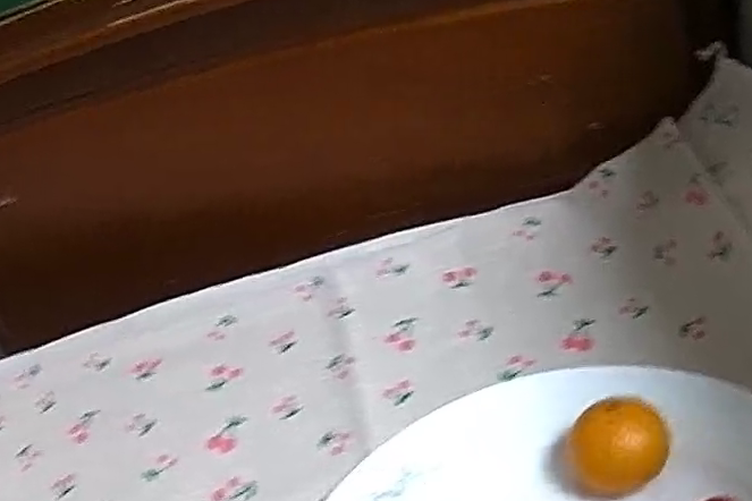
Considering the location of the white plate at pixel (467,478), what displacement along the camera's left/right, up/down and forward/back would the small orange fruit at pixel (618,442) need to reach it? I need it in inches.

Left: 1.8 in, down: 0.6 in, forward: 1.4 in

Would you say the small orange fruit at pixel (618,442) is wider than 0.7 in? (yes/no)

Yes

